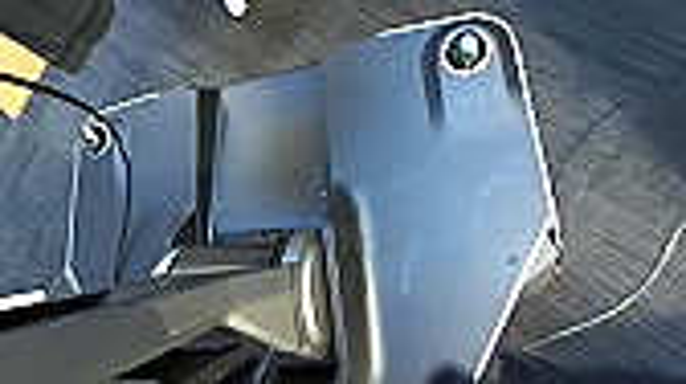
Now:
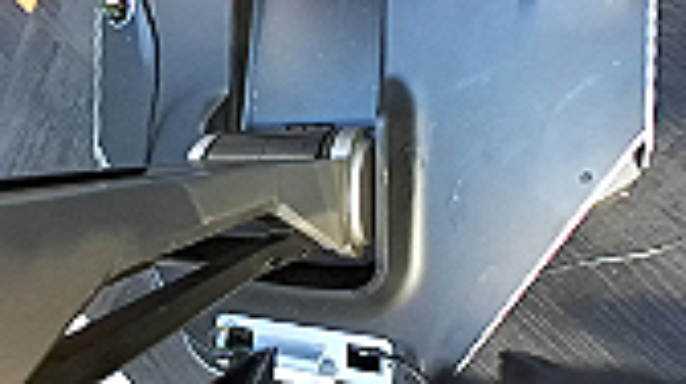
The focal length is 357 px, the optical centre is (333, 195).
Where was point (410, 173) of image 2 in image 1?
[361, 269]
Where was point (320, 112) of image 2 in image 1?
[278, 218]
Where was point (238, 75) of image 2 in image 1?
[204, 191]
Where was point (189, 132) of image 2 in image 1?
[157, 247]
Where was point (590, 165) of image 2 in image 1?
[514, 248]
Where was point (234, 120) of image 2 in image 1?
[201, 231]
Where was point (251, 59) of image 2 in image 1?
[214, 176]
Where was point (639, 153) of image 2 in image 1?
[551, 234]
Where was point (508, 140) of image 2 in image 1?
[442, 232]
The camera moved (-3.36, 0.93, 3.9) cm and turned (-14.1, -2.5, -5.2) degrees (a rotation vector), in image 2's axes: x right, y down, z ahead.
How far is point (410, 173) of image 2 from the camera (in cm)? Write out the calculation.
Match in image 1: (361, 269)
Lens distortion: small
With the camera's turn undone = (361, 269) rotated by (14.1, 2.5, 5.2) degrees = (373, 183)
Shift in x = 373 - 410 = -37 px
Pixels from centre = 373 - 333 = 40 px
Depth = (focal length * move right - pixels from centre * move ahead) / shift = (357 * (-3.36) - 40 * 3.9) / (-37) = (-1199.52 - 156) / (-37) = -1355.52 / (-37) = 36.6 cm
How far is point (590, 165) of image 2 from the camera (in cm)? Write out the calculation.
Match in image 1: (514, 248)
Lens distortion: small
With the camera's turn undone = (514, 248) rotated by (14.1, 2.5, 5.2) degrees = (530, 177)
Shift in x = 530 - 590 = -60 px
Pixels from centre = 530 - 333 = 197 px
Depth = (focal length * move right - pixels from centre * move ahead) / shift = (357 * (-3.36) - 197 * 3.9) / (-60) = (-1199.52 - 768.3) / (-60) = -1967.82 / (-60) = 32.8 cm
